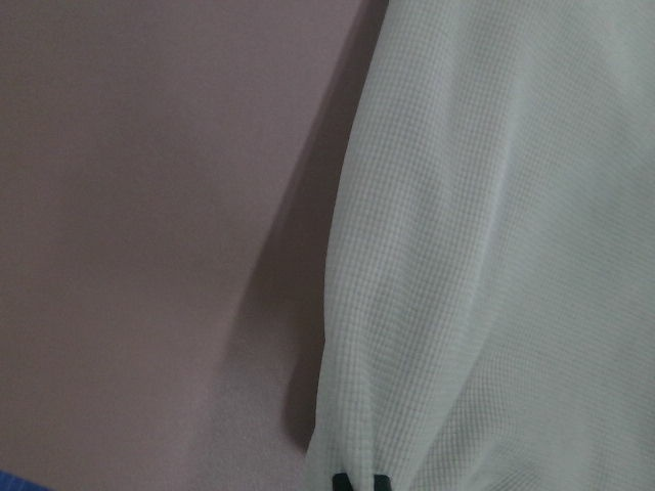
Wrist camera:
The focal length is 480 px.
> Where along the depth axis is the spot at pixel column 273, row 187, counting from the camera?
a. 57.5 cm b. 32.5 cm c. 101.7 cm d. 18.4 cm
d.
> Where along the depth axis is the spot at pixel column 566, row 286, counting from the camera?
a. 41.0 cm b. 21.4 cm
b.
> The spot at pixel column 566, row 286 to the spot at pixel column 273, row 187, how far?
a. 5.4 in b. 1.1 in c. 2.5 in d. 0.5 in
a.
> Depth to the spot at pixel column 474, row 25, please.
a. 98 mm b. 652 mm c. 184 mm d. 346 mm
c.
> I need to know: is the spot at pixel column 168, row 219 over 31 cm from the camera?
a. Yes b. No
b.
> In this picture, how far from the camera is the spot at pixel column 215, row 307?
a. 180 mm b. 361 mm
a.
